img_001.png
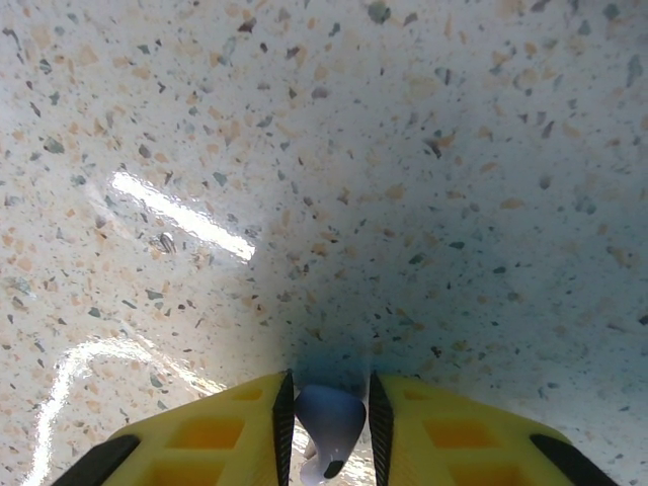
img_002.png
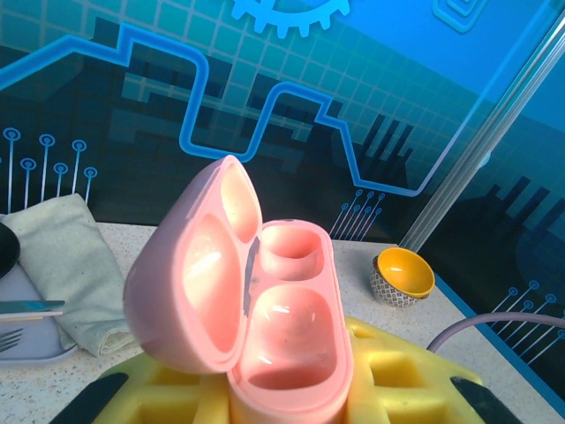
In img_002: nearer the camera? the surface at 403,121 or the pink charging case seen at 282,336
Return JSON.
{"value": "pink charging case seen at 282,336"}
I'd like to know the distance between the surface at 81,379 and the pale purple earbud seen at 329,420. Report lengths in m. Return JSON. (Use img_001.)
{"value_m": 0.068}
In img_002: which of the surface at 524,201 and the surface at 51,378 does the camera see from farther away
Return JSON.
{"value": "surface at 524,201"}
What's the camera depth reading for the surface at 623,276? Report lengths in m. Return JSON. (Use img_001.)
{"value_m": 0.075}
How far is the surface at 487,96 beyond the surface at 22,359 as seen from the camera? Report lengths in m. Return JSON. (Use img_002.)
{"value_m": 0.420}
